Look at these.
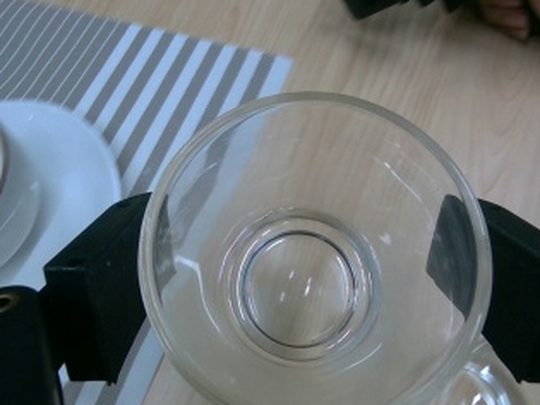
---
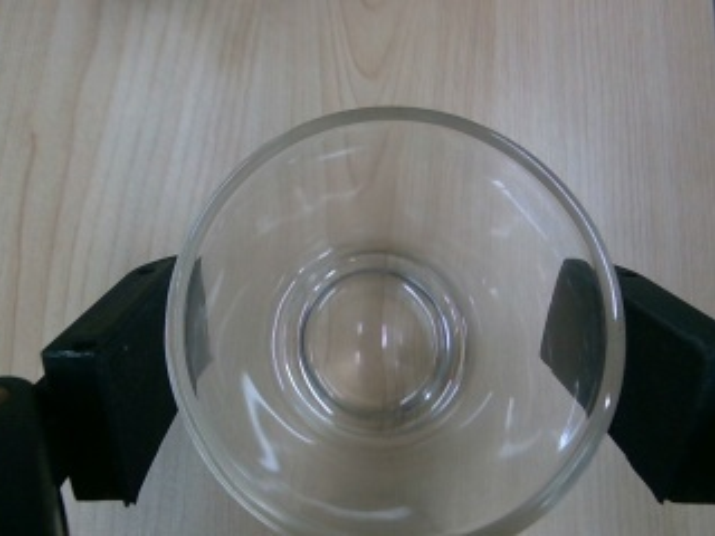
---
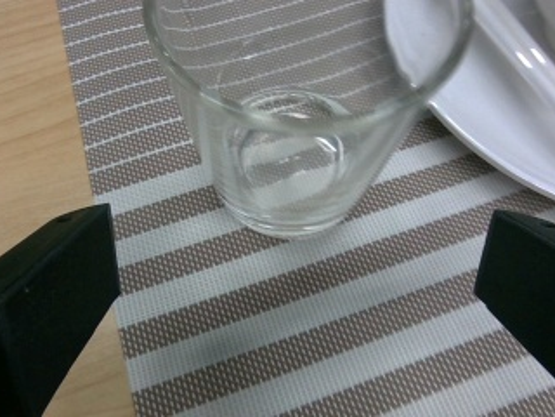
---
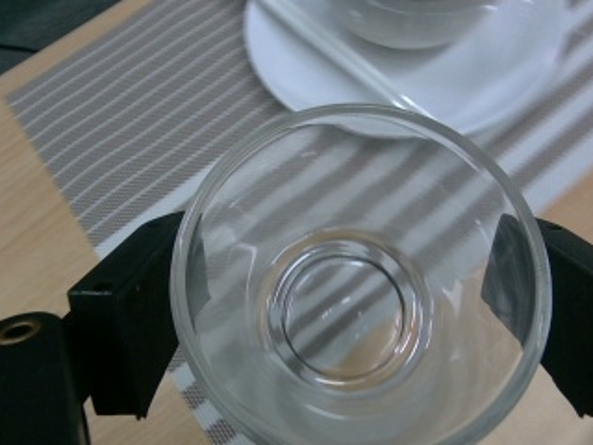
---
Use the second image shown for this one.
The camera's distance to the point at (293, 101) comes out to 18.2 cm.
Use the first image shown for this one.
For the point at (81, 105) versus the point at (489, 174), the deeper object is the point at (81, 105).
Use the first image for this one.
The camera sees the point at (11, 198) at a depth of 19.8 cm.
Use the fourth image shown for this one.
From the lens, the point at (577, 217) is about 21.2 cm away.
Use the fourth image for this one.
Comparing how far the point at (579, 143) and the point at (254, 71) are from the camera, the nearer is the point at (579, 143).
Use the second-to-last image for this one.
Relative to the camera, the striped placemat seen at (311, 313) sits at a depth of 14.1 cm.
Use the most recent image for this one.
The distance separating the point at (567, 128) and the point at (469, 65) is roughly 6.9 cm.
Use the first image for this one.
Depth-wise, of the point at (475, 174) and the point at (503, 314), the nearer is the point at (503, 314).
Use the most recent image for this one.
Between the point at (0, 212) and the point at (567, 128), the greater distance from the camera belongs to the point at (0, 212).
